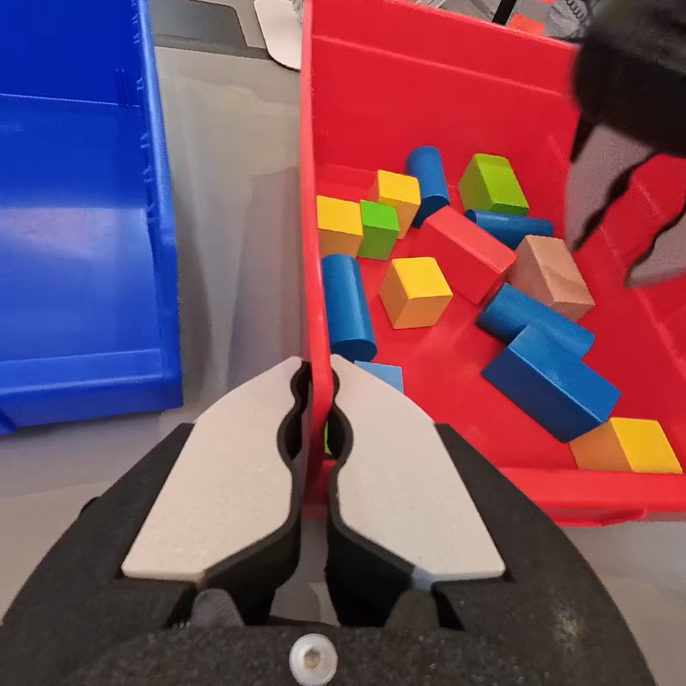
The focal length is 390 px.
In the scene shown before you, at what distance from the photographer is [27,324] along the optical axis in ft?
0.621

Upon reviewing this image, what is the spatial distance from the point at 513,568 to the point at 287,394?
0.213 ft

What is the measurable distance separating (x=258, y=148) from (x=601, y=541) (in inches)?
13.92

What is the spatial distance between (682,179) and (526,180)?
0.121 metres

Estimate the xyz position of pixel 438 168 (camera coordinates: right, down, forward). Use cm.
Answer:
(6.9, -12.5, 31.1)

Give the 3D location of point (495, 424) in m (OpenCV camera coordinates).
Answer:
(0.086, 0.048, 0.223)

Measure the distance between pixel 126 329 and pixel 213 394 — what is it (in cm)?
5.9

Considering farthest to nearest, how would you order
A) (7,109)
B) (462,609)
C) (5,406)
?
(7,109) > (5,406) > (462,609)

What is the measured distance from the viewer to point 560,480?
0.155m

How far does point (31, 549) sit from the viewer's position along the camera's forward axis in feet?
0.445

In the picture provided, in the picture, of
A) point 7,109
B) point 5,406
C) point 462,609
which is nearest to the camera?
point 462,609

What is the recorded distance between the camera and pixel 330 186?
31.6cm

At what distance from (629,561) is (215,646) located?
9.20 inches

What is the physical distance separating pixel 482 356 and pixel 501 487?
183mm

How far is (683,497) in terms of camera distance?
0.164 m

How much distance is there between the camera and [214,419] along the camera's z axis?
0.093 metres

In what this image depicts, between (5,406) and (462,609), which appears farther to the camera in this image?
(5,406)

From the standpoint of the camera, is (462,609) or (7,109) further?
(7,109)

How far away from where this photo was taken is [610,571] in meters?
0.190

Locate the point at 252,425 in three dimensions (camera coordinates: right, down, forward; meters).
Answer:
(-0.022, 0.021, 0.091)

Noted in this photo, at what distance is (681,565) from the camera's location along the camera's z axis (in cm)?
20.2

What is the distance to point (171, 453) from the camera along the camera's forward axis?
0.267ft
